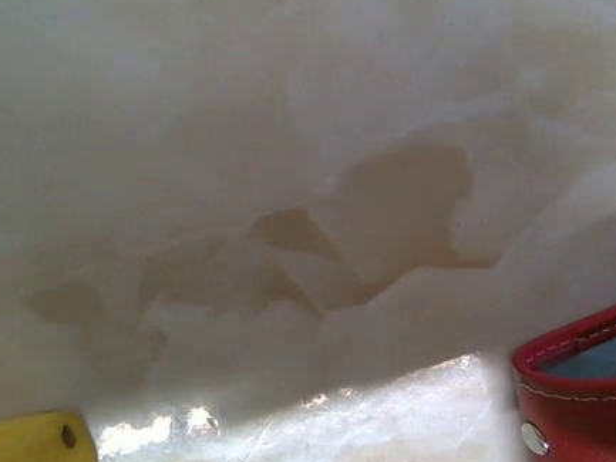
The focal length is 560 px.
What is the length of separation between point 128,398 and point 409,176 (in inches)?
2.39

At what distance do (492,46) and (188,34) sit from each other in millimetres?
51

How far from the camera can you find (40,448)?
0.281 feet

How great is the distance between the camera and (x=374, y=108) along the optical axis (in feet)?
0.308

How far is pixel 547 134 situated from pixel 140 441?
91mm

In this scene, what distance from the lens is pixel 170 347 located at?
0.095 meters

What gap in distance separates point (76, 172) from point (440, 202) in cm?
6.0

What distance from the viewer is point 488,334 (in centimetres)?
10.8

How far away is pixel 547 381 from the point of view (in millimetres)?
98

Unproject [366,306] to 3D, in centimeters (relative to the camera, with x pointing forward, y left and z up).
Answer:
(10.1, -1.1, -1.4)

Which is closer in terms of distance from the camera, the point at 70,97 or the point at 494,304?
the point at 70,97

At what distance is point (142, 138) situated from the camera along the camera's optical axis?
87 millimetres

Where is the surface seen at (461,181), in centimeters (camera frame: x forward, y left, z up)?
(10.0, -2.8, 0.9)

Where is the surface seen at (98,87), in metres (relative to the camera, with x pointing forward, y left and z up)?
(0.085, 0.030, 0.021)

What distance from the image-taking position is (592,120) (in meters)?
0.103

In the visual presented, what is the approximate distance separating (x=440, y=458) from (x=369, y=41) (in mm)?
82

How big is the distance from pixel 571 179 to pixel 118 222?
0.270 feet

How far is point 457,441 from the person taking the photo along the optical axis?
0.112m

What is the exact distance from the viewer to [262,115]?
90 millimetres

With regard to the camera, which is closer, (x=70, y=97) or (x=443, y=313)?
(x=70, y=97)
